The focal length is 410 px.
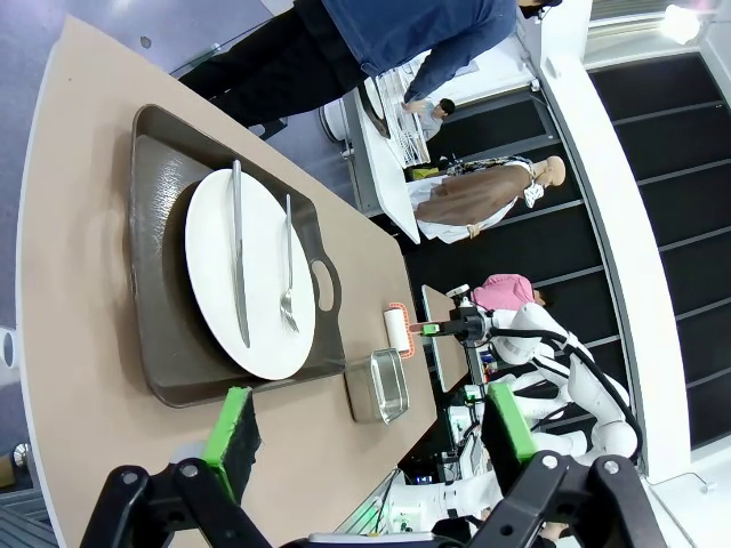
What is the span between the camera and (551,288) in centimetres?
428.9

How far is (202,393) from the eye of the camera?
1.154 feet

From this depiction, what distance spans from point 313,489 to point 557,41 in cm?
462.6

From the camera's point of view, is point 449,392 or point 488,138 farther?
point 488,138

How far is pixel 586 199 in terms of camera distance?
4103 mm

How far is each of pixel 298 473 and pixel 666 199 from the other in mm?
4667

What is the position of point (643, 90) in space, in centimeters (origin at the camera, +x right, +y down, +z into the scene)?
(319.4, -217.4, 364.3)

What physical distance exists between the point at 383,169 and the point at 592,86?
3925mm

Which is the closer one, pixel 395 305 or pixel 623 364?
pixel 395 305

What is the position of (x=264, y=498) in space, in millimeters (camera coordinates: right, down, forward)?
(-109, 237, 399)

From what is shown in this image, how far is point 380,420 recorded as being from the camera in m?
0.645

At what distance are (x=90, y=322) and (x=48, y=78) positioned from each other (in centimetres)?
21.4

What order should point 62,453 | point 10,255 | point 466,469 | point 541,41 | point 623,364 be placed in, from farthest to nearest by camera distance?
point 623,364, point 541,41, point 466,469, point 10,255, point 62,453

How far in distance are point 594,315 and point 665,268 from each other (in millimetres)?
962

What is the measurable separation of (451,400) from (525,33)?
3.811 meters

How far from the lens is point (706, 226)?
11.021 feet

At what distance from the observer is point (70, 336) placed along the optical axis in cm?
24.7

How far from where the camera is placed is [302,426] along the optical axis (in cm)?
51.8

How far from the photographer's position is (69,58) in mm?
271

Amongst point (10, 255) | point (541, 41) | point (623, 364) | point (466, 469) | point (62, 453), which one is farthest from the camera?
point (623, 364)

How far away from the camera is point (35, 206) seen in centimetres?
23.5

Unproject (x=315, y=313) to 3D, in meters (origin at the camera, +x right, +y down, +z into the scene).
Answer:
(-0.075, 0.051, 0.632)

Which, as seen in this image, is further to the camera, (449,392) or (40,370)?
(449,392)
